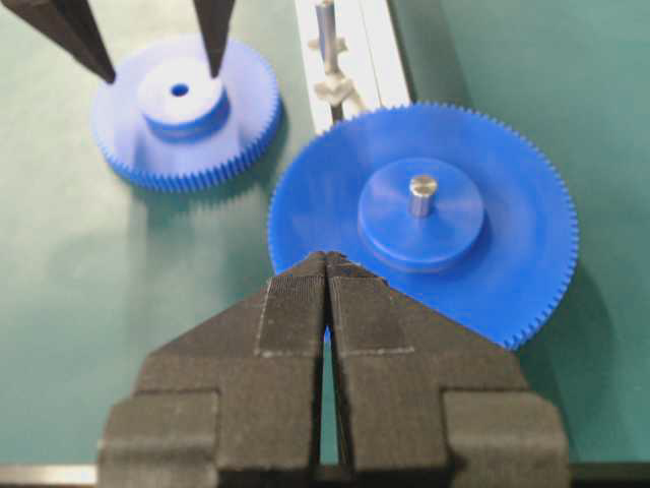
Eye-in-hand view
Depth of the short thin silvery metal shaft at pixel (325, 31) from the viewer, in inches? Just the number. 14.9
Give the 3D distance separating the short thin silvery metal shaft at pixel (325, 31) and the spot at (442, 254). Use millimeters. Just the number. 158
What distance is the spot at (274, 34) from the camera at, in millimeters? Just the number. 462
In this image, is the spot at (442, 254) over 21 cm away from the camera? yes
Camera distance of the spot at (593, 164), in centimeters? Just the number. 39.2
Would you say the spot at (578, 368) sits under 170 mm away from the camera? no
